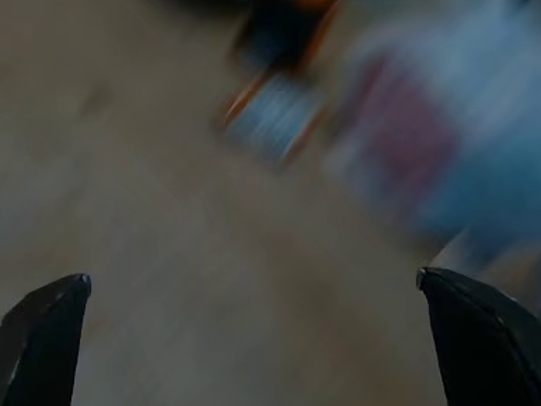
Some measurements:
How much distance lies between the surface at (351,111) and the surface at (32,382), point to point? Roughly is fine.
Looks like 0.37 m.
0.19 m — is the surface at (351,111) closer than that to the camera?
Nope
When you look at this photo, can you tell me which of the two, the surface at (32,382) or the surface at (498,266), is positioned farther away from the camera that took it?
The surface at (498,266) is further.
